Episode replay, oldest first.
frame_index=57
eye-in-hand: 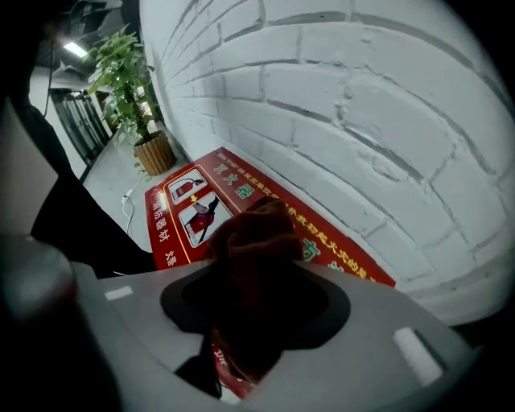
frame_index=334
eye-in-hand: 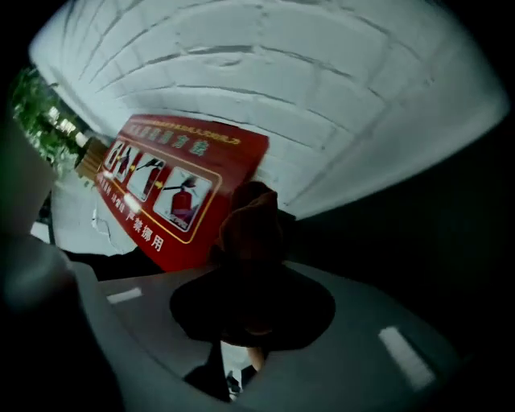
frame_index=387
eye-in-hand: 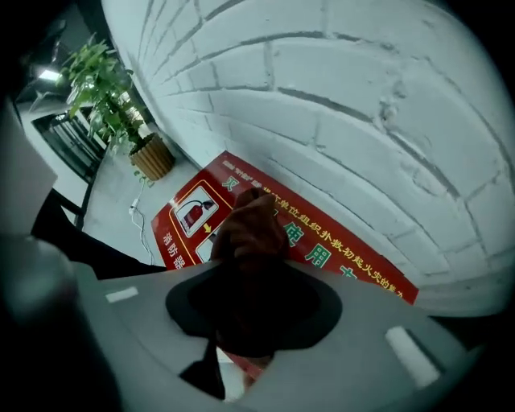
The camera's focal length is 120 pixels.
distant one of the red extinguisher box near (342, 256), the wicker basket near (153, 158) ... the wicker basket
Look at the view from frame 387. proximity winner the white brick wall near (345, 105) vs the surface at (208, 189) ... the white brick wall near (345, 105)
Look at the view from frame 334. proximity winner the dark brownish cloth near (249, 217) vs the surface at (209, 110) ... the dark brownish cloth near (249, 217)
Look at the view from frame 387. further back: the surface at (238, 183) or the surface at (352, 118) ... the surface at (238, 183)
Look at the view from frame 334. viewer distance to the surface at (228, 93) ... 5.3 inches
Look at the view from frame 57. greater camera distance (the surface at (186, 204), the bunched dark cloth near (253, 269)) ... the surface at (186, 204)
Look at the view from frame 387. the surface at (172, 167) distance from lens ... 43.5 inches
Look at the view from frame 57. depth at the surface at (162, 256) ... 4.3 inches
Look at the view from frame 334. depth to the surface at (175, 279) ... 2.7 inches
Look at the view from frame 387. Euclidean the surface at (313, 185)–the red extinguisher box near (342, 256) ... 4.7 inches
